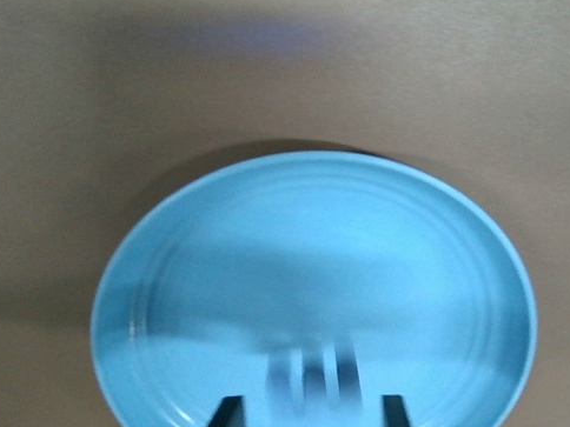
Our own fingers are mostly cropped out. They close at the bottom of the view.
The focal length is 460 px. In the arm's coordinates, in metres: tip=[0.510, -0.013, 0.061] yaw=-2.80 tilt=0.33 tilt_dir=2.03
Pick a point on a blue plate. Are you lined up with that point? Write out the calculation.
Blue plate: at (310, 284)
Where the gripper would land: (313, 323)
Gap right in the picture ≈ 0.000 m
Gap up in the picture ≈ 0.021 m
Picture right, in the arm's axes = (cos(yaw), sin(yaw)) = (cos(-2.80), sin(-2.80)) = (-0.942, -0.335)
Picture up, in the arm's axes = (-sin(yaw), cos(yaw)) = (0.335, -0.942)
Move = gap right * picture right + gap up * picture up = 0.000 * (-0.942, -0.335) + 0.021 * (0.335, -0.942) = (0.007, -0.020) m
New position = tip + move = (0.510, -0.013) + (0.007, -0.020) = (0.517, -0.033) m
Distance to move = sqrt(0.007^2 + (-0.020)^2) = 0.021 m
Lined up (within 0.02 m)? 0.021 >= 0.02, so no
